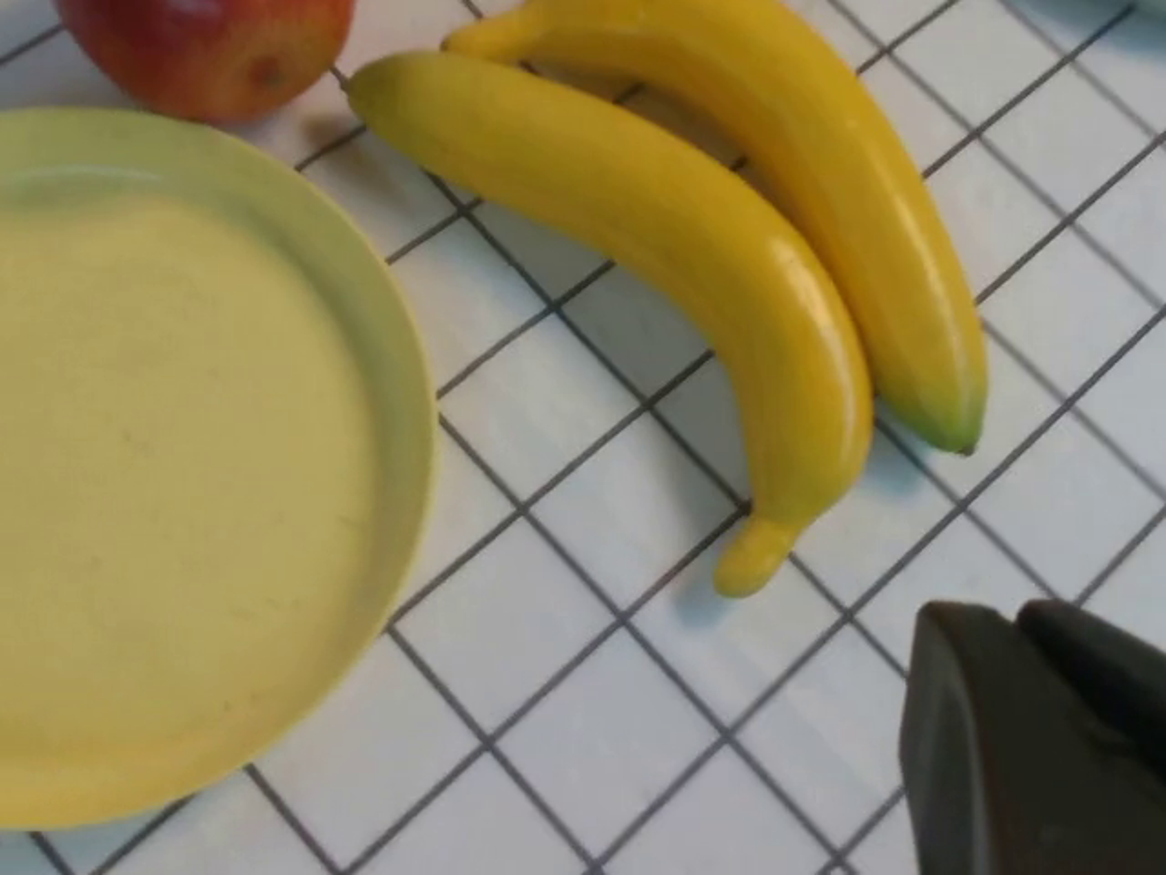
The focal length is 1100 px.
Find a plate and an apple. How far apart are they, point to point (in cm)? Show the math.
Plate: pixel (181, 456), depth ~ 29.1 cm
Apple: pixel (212, 46), depth ~ 27.4 cm
Difference in the image plane ~ 10.3 cm
Depth difference = 29.1 - 27.4 = 1.7 cm
Straight-line distance = sqrt(difference in the image plane**2 + depth difference**2) = sqrt(10.3**2 + 1.7**2) = 10.4 cm
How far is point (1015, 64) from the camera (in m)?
0.342
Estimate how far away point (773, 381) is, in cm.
27.6
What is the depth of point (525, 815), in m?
0.276
